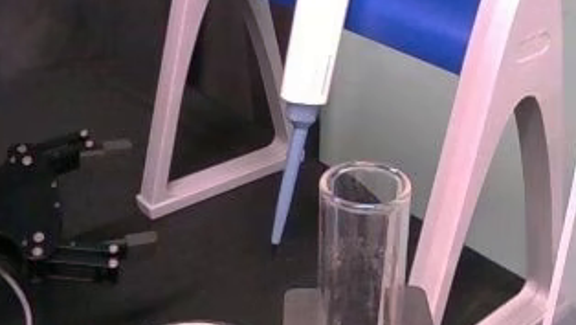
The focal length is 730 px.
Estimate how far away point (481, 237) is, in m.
0.978
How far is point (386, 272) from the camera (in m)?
0.142
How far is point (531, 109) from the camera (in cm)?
39.5
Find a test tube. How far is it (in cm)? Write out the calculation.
Location: (364, 259)
Edges: (324, 309), (399, 311)
Apparent size = sqrt((399 - 324)^2 + (311 - 309)^2) = 75 px
Physical size: about 1.5 cm
Depth = focal length * physical size / apparent size = 730 * 1.5 / 75 = 14.6 cm
